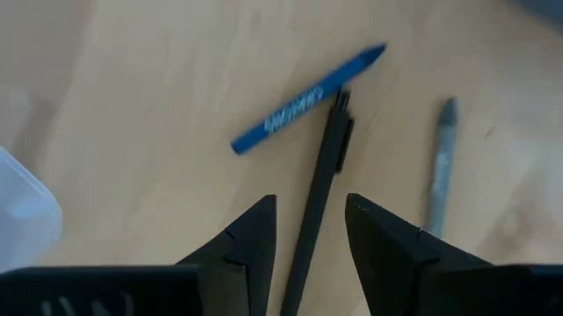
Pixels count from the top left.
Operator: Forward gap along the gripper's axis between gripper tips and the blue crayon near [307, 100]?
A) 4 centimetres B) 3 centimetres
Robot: A
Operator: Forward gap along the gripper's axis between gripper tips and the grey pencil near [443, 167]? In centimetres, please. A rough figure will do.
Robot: 4 centimetres
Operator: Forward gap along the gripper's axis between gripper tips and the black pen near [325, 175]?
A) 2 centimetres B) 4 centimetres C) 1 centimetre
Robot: B
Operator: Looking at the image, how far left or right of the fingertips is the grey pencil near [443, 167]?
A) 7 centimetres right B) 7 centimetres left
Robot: A
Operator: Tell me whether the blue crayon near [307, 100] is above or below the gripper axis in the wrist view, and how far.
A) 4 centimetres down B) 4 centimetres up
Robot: B
